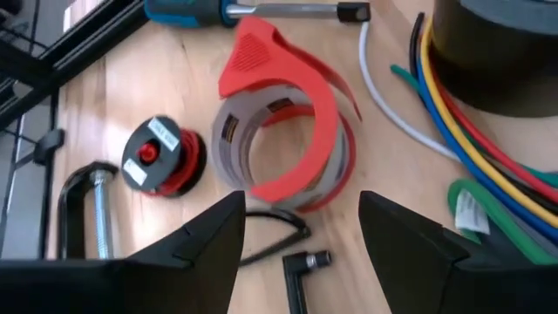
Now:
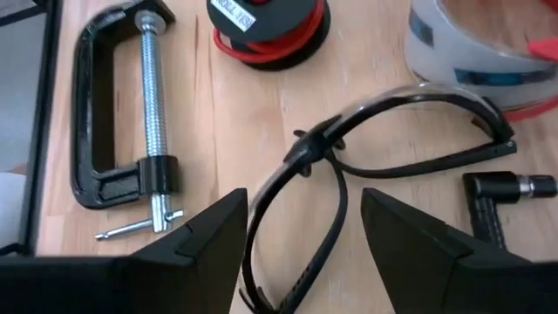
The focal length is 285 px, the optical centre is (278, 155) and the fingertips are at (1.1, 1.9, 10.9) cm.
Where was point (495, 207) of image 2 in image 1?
[299, 279]
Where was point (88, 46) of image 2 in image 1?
[64, 202]
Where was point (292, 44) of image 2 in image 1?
[179, 180]
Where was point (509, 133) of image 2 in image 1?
[303, 223]
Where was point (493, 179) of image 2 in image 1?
[294, 259]
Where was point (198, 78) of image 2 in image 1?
[134, 208]
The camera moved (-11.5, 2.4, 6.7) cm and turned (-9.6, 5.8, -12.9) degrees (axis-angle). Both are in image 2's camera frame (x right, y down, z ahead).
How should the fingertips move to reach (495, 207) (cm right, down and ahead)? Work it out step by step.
Match in image 1: (299, 279)
Lens distortion: small
Corrected for the turn = (299, 279) rotated by (9.6, -5.8, 12.9) degrees = (248, 224)
Shift in x = 248 - 495 = -247 px
Pixels from centre = 248 - 278 = -30 px
Depth = (focal length * move right - pixels from centre * move ahead) / shift = (285 * (-11.5) - (-30) * 6.7) / (-247) = (-3277.5 - (-201)) / (-247) = -3076.5 / (-247) = 12.5 cm
Right of the camera: about 9.7 cm
Down from the camera: about 2.3 cm
From the fingertips = (right, down, depth) - fingertips = (9.7, 2.3, 12.5) - (1.1, 1.9, 10.9) = (8.6, 0.4, 1.6) cm
Is that point where the fingertips would close? no
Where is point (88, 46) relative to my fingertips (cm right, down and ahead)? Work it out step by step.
Match in image 1: (64, 202)
Lens distortion: small
Corrected for the turn = (64, 202) rotated by (9.6, -5.8, 12.9) degrees = (15, 100)
Shift in x = 15 - 88 = -73 px
Pixels from centre = 15 - 278 = -263 px
Depth = (focal length * move right - pixels from centre * move ahead) / shift = (285 * (-11.5) - (-263) * 6.7) / (-73) = (-3277.5 - (-1762.1)) / (-73) = -1515.4 / (-73) = 20.8 cm
Right of the camera: about -14.0 cm
Down from the camera: about -8.1 cm
From the fingertips = (right, down, depth) - fingertips = (-14.0, -8.1, 20.8) - (1.1, 1.9, 10.9) = (-15.1, -10.0, 9.9) cm
Is that point where the fingertips would close? no
